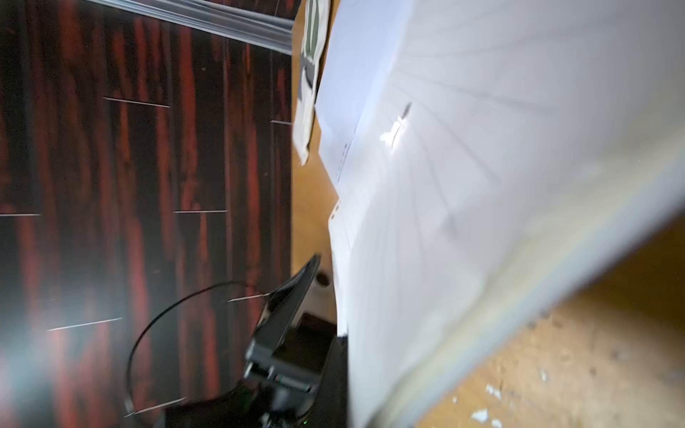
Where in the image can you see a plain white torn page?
[482,186]

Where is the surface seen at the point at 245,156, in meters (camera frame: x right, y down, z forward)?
(-0.259, -0.137, 0.623)

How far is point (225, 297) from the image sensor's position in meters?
0.64

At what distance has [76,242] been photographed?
508 mm

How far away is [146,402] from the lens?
1.938 feet

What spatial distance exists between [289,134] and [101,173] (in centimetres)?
41.8

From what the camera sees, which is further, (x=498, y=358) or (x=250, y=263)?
(x=250, y=263)

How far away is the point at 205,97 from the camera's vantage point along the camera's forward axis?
57.2 centimetres

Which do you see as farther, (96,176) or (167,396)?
(167,396)

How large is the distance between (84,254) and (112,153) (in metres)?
0.21

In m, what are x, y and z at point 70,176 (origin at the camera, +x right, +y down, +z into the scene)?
(-0.566, -0.069, 0.492)

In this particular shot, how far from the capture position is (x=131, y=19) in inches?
19.95

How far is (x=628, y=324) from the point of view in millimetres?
78

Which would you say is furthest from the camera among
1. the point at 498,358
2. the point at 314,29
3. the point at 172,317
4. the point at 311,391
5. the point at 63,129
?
the point at 172,317

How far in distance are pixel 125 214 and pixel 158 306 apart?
8.56 inches

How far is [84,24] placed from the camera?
1.563ft

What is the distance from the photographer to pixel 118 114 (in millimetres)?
513

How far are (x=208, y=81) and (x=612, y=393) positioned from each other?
73.3cm
